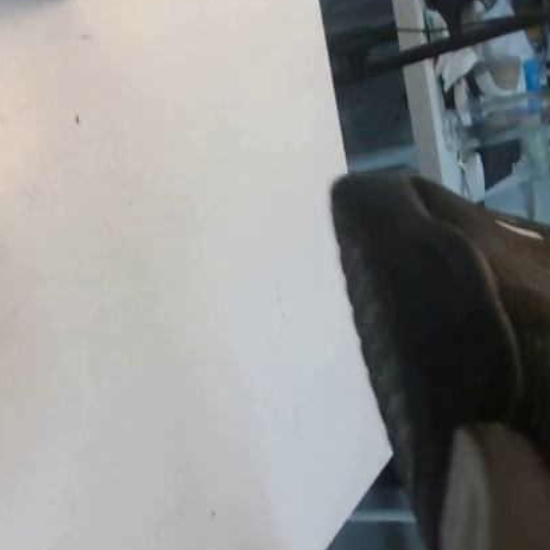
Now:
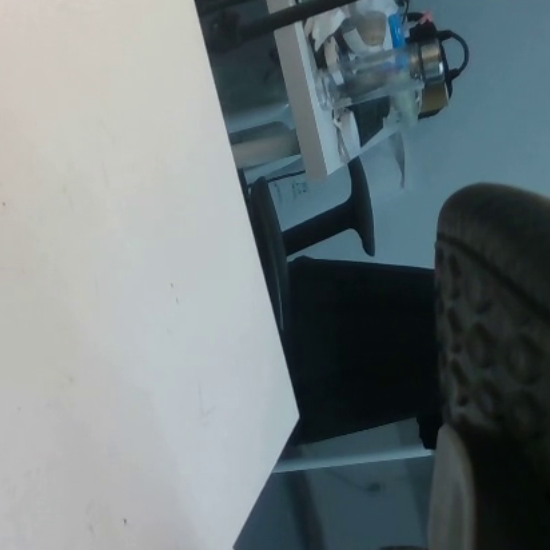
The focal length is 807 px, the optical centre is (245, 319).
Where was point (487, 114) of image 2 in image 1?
out of view
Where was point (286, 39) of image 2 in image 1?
[415, 77]
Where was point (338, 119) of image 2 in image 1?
[463, 160]
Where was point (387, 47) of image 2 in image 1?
[520, 90]
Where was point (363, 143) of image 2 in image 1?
[489, 187]
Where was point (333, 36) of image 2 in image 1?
[464, 78]
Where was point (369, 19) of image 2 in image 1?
[503, 63]
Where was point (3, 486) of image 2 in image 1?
[104, 458]
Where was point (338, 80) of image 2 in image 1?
[466, 121]
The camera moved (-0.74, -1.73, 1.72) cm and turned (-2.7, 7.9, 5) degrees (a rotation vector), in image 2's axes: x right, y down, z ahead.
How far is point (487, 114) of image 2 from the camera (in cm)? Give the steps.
In image 1: out of view, so can't triangulate
Estimated depth ≈ 283.3 cm
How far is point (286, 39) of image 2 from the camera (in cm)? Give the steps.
In image 1: (415, 77)
Lens distortion: small
With the camera's turn undone = (415, 77) rotated by (2.7, -7.9, -5) degrees = (280, 30)
Parallax in y = 30 - 39 = -9 px, too small to triangulate
Estimated depth ≈ 122.0 cm
